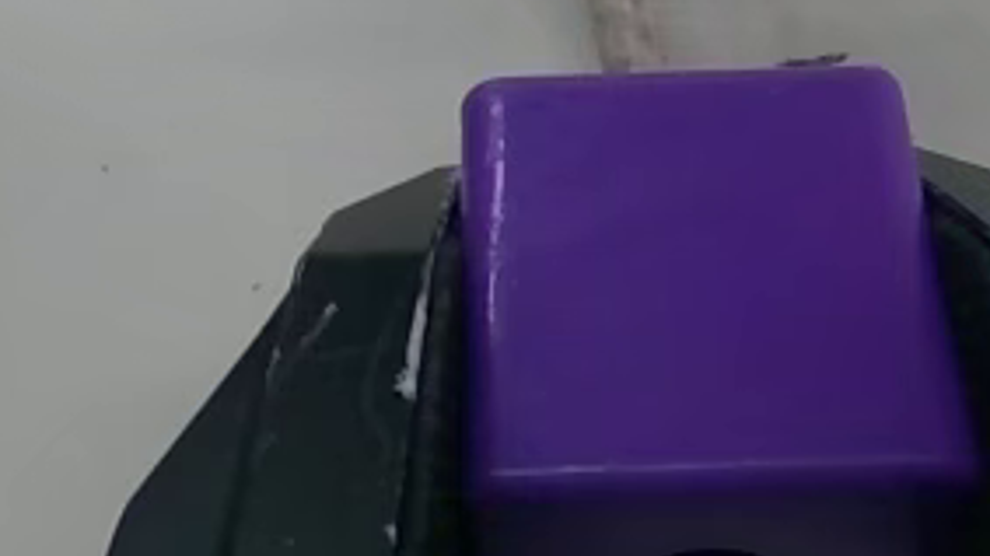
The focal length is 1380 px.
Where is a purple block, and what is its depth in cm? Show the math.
Pixel: (704, 319)
Opposite edges: (470, 378), (952, 359)
Apparent size = sqrt((952 - 470)^2 + (378 - 359)^2) = 482 px
True size: about 2.7 cm
Distance = focal length * true size / apparent size = 1380 * 2.7 / 482 = 7.7 cm
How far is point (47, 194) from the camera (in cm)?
11.5
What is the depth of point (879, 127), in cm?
8.4
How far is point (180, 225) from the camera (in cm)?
11.3
